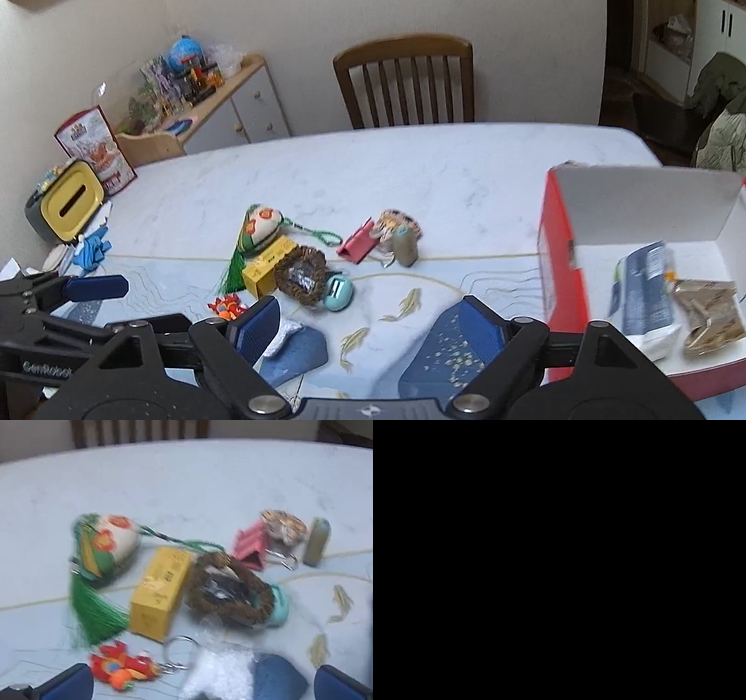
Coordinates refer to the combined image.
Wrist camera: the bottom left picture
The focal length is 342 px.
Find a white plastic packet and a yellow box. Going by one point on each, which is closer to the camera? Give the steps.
White plastic packet: at (220, 679), depth ≈ 22.5 cm
Yellow box: at (161, 592), depth ≈ 26.1 cm
Compare the depths: 22.5 < 26.1
Closer to the camera: white plastic packet
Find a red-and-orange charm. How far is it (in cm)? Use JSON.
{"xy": [122, 667], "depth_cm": 23.6}
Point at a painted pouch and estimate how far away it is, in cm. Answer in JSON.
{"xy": [108, 544], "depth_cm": 28.6}
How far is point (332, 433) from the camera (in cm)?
262.2
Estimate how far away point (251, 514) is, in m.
0.395
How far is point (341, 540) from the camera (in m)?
0.377
